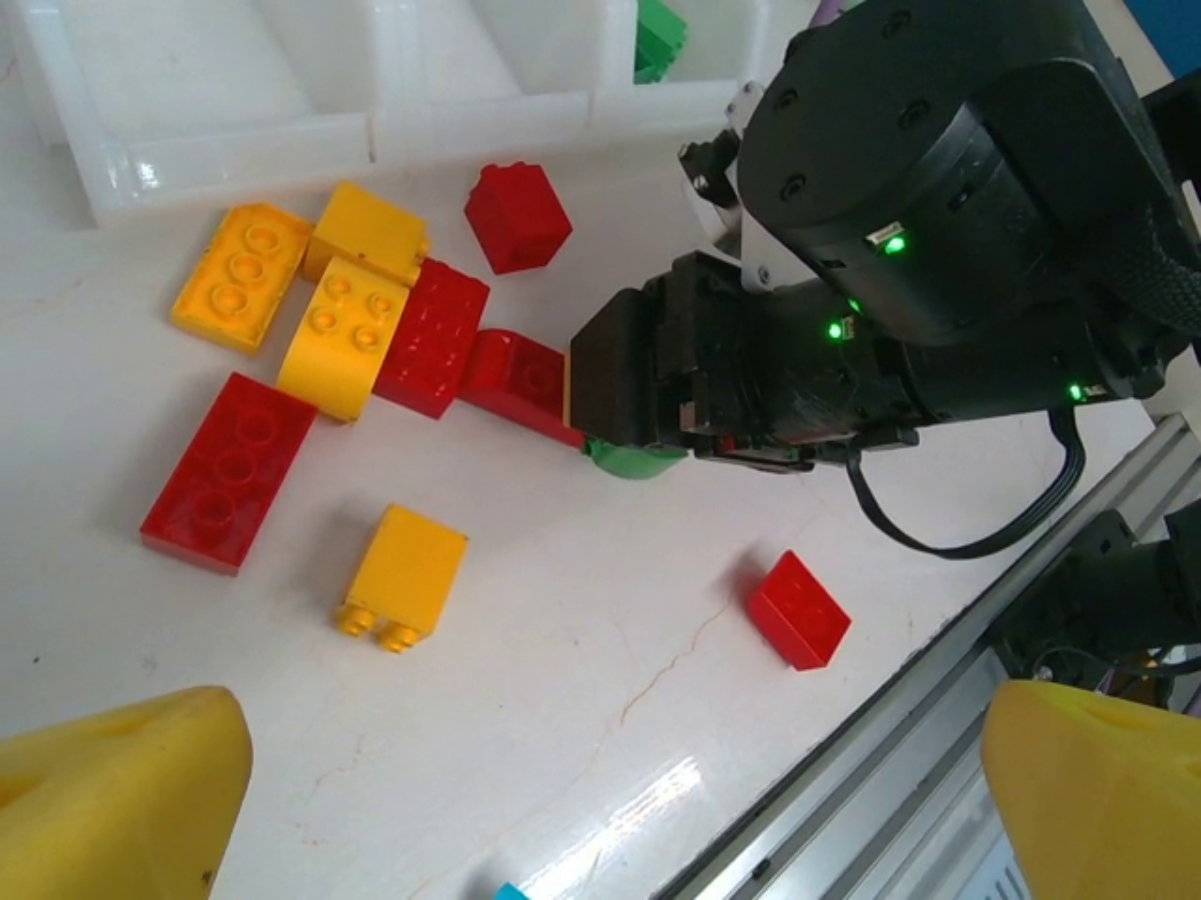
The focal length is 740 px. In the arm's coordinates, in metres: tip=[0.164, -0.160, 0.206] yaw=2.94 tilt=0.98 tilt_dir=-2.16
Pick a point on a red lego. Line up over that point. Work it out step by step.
Red lego: at (207, 516)
Where the gripper would land: (336, 765)
Error right in the image: about -0.055 m
Error up in the image: about 0.074 m
Image right, in the arm's axes = (cos(yaw), sin(yaw)) = (cos(2.94), sin(2.94)) = (-0.980, 0.200)
Image up, in the arm's axes = (-sin(yaw), cos(yaw)) = (-0.200, -0.980)
Move = error right * image right + error up * image up = -0.055 * (-0.980, 0.200) + 0.074 * (-0.200, -0.980) = (0.039, -0.084) m
New position = tip + move = (0.164, -0.160) + (0.039, -0.084) = (0.203, -0.244) m
Length of the move = sqrt(0.039^2 + (-0.084)^2) = 0.093 m
Lined up before the move (within 0.02 m)? 0.093 >= 0.02, so no
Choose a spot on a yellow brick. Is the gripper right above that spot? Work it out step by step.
Yellow brick: at (228, 304)
Where the gripper would land: (336, 765)
Error right in the image: about -0.064 m
Error up in the image: about 0.160 m
Image right, in the arm's axes = (cos(yaw), sin(yaw)) = (cos(2.94), sin(2.94)) = (-0.980, 0.200)
Image up, in the arm's axes = (-sin(yaw), cos(yaw)) = (-0.200, -0.980)
Move = error right * image right + error up * image up = -0.064 * (-0.980, 0.200) + 0.160 * (-0.200, -0.980) = (0.031, -0.170) m
New position = tip + move = (0.164, -0.160) + (0.031, -0.170) = (0.195, -0.330) m
Length of the move = sqrt(0.031^2 + (-0.170)^2) = 0.173 m
Lined up (within 0.02 m)? 0.173 >= 0.02, so no
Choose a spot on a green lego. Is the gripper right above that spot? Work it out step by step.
Green lego: at (661, 29)
Where the gripper would land: (336, 765)
Error right in the image: about 0.125 m
Error up in the image: about 0.404 m
Image right, in the arm's axes = (cos(yaw), sin(yaw)) = (cos(2.94), sin(2.94)) = (-0.980, 0.200)
Image up, in the arm's axes = (-sin(yaw), cos(yaw)) = (-0.200, -0.980)
Move = error right * image right + error up * image up = 0.125 * (-0.980, 0.200) + 0.404 * (-0.200, -0.980) = (-0.203, -0.371) m
New position = tip + move = (0.164, -0.160) + (-0.203, -0.371) = (-0.039, -0.531) m
Length of the move = sqrt((-0.203)^2 + (-0.371)^2) = 0.423 m
Lined up (within 0.02 m)? 0.423 >= 0.02, so no
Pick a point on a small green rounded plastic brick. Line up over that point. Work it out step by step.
Small green rounded plastic brick: at (631, 464)
Where the gripper would land: (336, 765)
Error right in the image: about 0.105 m
Error up in the image: about 0.124 m
Image right, in the arm's axes = (cos(yaw), sin(yaw)) = (cos(2.94), sin(2.94)) = (-0.980, 0.200)
Image up, in the arm's axes = (-sin(yaw), cos(yaw)) = (-0.200, -0.980)
Move = error right * image right + error up * image up = 0.105 * (-0.980, 0.200) + 0.124 * (-0.200, -0.980) = (-0.128, -0.101) m
New position = tip + move = (0.164, -0.160) + (-0.128, -0.101) = (0.036, -0.261) m
Length of the move = sqrt((-0.128)^2 + (-0.101)^2) = 0.163 m
Lined up before the move (within 0.02 m)? 0.163 >= 0.02, so no
